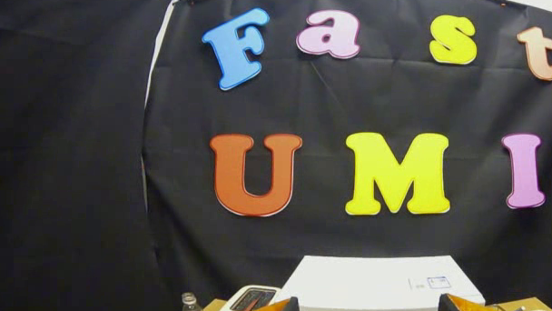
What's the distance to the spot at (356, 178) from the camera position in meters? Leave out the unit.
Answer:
0.854
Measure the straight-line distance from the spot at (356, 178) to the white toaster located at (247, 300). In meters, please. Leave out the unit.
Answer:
0.510
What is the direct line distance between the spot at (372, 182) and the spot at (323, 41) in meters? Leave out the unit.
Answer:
0.561
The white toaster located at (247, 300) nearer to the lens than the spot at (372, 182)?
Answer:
Yes.
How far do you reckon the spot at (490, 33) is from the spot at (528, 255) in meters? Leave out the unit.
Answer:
0.946
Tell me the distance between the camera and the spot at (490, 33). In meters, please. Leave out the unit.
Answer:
0.769
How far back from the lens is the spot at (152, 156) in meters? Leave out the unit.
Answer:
0.945
